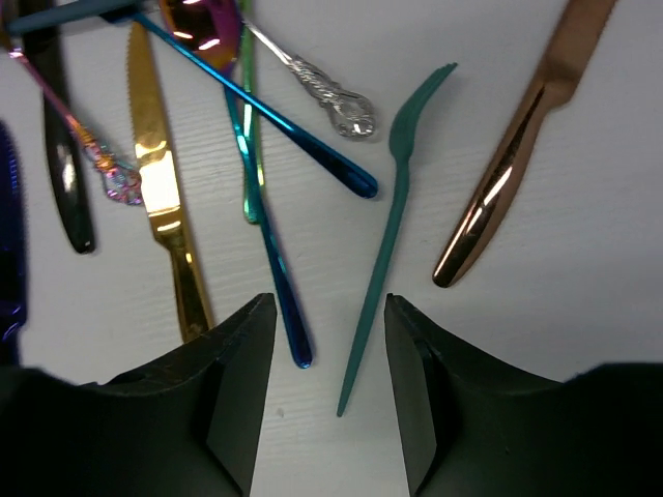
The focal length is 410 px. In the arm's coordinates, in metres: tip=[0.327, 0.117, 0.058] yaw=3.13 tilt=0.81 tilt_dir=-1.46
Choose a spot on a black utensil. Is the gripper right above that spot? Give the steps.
Black utensil: pixel (62, 175)
Going straight down, the gripper lands at: (344, 282)
Error right in the picture ≈ -0.151 m
Error up in the picture ≈ 0.055 m
Picture right, in the arm's axes = (cos(yaw), sin(yaw)) = (cos(3.13), sin(3.13)) = (-1.000, 0.012)
Picture up, in the arm's axes = (-sin(yaw), cos(yaw)) = (-0.012, -1.000)
Move = error right × picture right + error up × picture up = -0.151 × (-1.000, 0.012) + 0.055 × (-0.012, -1.000) = (0.150, -0.057) m
New position = tip + move = (0.327, 0.117) + (0.150, -0.057) = (0.477, 0.060) m
Length of the move = √(0.150² + (-0.057)²) = 0.160 m
Lined up (within 0.02 m)? 0.160 ≥ 0.02, so no
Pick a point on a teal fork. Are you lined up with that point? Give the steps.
Teal fork: pixel (387, 239)
Going straight down, the gripper lands at: (344, 282)
Error right in the picture ≈ 0.021 m
Error up in the picture ≈ 0.021 m
Picture right, in the arm's axes = (cos(yaw), sin(yaw)) = (cos(3.13), sin(3.13)) = (-1.000, 0.012)
Picture up, in the arm's axes = (-sin(yaw), cos(yaw)) = (-0.012, -1.000)
Move = error right × picture right + error up × picture up = 0.021 × (-1.000, 0.012) + 0.021 × (-0.012, -1.000) = (-0.021, -0.021) m
New position = tip + move = (0.327, 0.117) + (-0.021, -0.021) = (0.306, 0.096) m
Length of the move = √((-0.021)² + (-0.021)²) = 0.030 m
Lined up (within 0.02 m)? 0.030 ≥ 0.02, so no
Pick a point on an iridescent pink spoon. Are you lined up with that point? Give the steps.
Iridescent pink spoon: pixel (202, 27)
Going straight down, the gripper lands at: (344, 282)
Error right in the picture ≈ -0.064 m
Error up in the picture ≈ 0.120 m
Picture right, in the arm's axes = (cos(yaw), sin(yaw)) = (cos(3.13), sin(3.13)) = (-1.000, 0.012)
Picture up, in the arm's axes = (-sin(yaw), cos(yaw)) = (-0.012, -1.000)
Move = error right × picture right + error up × picture up = -0.064 × (-1.000, 0.012) + 0.120 × (-0.012, -1.000) = (0.063, -0.121) m
New position = tip + move = (0.327, 0.117) + (0.063, -0.121) = (0.390, -0.004) m
Length of the move = √(0.063² + (-0.121)²) = 0.136 m
Lined up (within 0.02 m)? 0.136 ≥ 0.02, so no
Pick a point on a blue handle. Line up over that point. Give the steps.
Blue handle: pixel (278, 268)
Going straight down, the gripper lands at: (344, 282)
Error right in the picture ≈ -0.033 m
Error up in the picture ≈ 0.007 m
Picture right, in the arm's axes = (cos(yaw), sin(yaw)) = (cos(3.13), sin(3.13)) = (-1.000, 0.012)
Picture up, in the arm's axes = (-sin(yaw), cos(yaw)) = (-0.012, -1.000)
Move = error right × picture right + error up × picture up = -0.033 × (-1.000, 0.012) + 0.007 × (-0.012, -1.000) = (0.033, -0.007) m
New position = tip + move = (0.327, 0.117) + (0.033, -0.007) = (0.360, 0.110) m
Length of the move = √(0.033² + (-0.007)²) = 0.034 m
Lined up already (within 0.02 m)? 0.034 ≥ 0.02, so no
